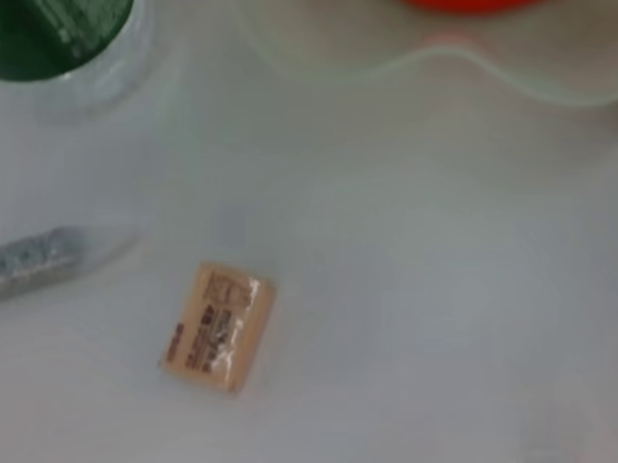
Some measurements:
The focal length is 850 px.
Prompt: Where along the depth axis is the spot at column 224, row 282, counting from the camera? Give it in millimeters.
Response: about 239 mm

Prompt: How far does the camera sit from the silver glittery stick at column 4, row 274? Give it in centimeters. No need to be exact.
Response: about 25 cm

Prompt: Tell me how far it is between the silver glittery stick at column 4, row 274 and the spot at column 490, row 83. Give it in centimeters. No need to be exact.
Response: about 15 cm

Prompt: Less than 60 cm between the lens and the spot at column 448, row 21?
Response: yes

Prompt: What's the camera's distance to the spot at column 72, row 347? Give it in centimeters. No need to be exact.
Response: about 25 cm

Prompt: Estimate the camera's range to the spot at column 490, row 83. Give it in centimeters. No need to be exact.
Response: about 26 cm

